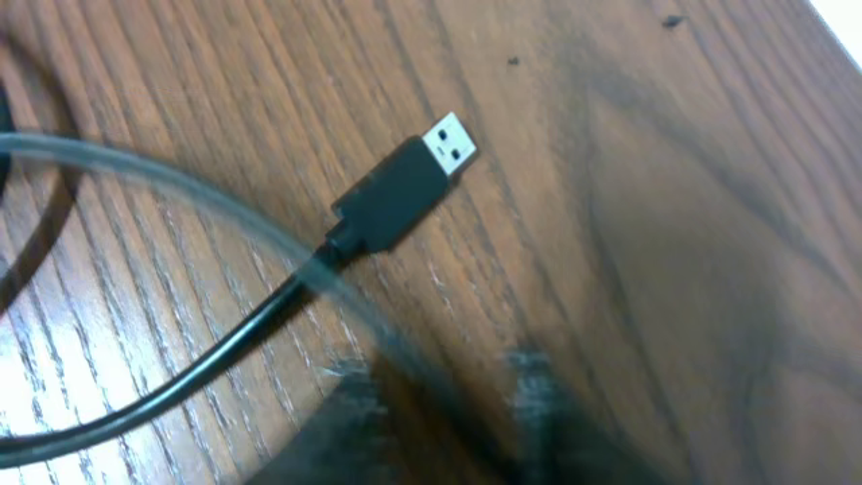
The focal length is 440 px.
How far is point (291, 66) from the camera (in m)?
0.12
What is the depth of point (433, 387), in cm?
10.2
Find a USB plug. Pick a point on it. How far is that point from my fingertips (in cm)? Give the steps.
Where the fingertips would meet: at (426, 401), depth ≈ 9.5 cm
USB plug: at (381, 208), depth ≈ 10.7 cm
Ahead = object depth − fingertip depth = 10.7 − 9.5 = 1.2 cm
Right of the fingertips ≈ -1.1 cm
Down from the fingertips ≈ -4.3 cm
Distance = √(ahead² + right² + down²) = √(1.2² + (-1.1)² + (-4.3)²) = 4.6 cm
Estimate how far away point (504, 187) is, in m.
0.12
